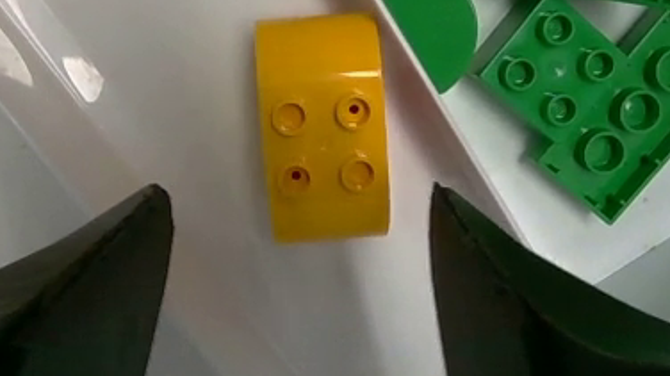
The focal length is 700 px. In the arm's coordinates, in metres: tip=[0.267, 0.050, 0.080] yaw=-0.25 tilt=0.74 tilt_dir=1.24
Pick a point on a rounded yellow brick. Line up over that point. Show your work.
Rounded yellow brick: at (321, 127)
Where the gripper would land: (294, 170)
Gap right in the picture ≈ 0.006 m
Gap up in the picture ≈ 0.011 m
Picture right, in the arm's axes = (cos(yaw), sin(yaw)) = (cos(-0.25), sin(-0.25)) = (0.969, -0.247)
Picture up, in the arm's axes = (-sin(yaw), cos(yaw)) = (0.247, 0.969)
Move = gap right × picture right + gap up × picture up = 0.006 × (0.969, -0.247) + 0.011 × (0.247, 0.969) = (0.009, 0.009) m
New position = tip + move = (0.267, 0.050) + (0.009, 0.009) = (0.276, 0.059) m
Length of the move = √(0.009² + 0.009²) = 0.013 m
Lined up already (within 0.02 m)? 0.013 < 0.02, so yes
